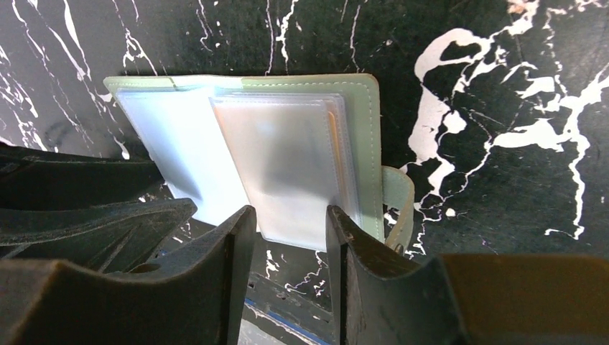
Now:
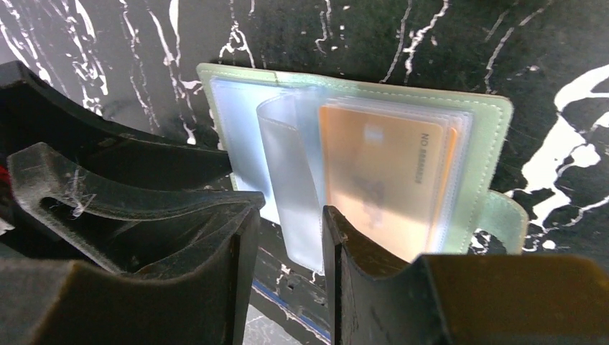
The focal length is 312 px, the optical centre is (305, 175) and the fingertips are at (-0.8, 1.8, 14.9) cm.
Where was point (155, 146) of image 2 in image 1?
[67, 165]
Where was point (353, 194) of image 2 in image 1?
[268, 188]
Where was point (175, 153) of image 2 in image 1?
[92, 170]
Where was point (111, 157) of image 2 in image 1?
[20, 184]
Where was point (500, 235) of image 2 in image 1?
[403, 208]
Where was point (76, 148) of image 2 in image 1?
out of view
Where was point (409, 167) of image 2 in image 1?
[306, 155]
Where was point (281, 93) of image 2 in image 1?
[182, 96]
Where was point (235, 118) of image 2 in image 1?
[150, 127]
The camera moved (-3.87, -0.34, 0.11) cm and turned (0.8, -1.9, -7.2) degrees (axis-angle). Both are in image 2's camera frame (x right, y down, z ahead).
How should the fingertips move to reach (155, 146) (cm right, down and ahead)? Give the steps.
Match in image 1: (67, 165)
Lens distortion: small
Without the rotation = (67, 165) rotated by (-0.8, 1.9, 7.2) degrees = (86, 141)
Shift in x = 86 - 155 = -69 px
Pixels from centre = 86 - 305 = -219 px
Depth = (focal length * move right - pixels from centre * move ahead) / shift = (312 * (-3.87) - (-219) * 0.11) / (-69) = (-1207.44 - (-24.09)) / (-69) = -1183.35 / (-69) = 17.1 cm
Right of the camera = (x - centre x) * depth / focal length = (155 - 305) * 17.1 / 312 = -8.2 cm
Down from the camera = (y - centre y) * depth / focal length = (146 - 175) * 17.1 / 312 = -1.6 cm
From the fingertips = (right, down, depth) - fingertips = (-8.2, -1.6, 17.1) - (-0.8, 1.8, 14.9) = (-7.4, -3.4, 2.2) cm
Between the fingers? no
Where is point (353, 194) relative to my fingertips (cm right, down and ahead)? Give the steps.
Match in image 1: (268, 188)
Lens distortion: small
Without the rotation = (268, 188) rotated by (-0.8, 1.9, 7.2) degrees = (277, 188)
Shift in x = 277 - 353 = -76 px
Pixels from centre = 277 - 305 = -28 px
Depth = (focal length * move right - pixels from centre * move ahead) / shift = (312 * (-3.87) - (-28) * 0.11) / (-76) = (-1207.44 - (-3.08)) / (-76) = -1204.36 / (-76) = 15.8 cm
Right of the camera = (x - centre x) * depth / focal length = (353 - 305) * 15.8 / 312 = 2.4 cm
Down from the camera = (y - centre y) * depth / focal length = (194 - 175) * 15.8 / 312 = 1.0 cm
From the fingertips = (right, down, depth) - fingertips = (2.4, 1.0, 15.8) - (-0.8, 1.8, 14.9) = (3.2, -0.8, 0.9) cm
Between the fingers? maybe
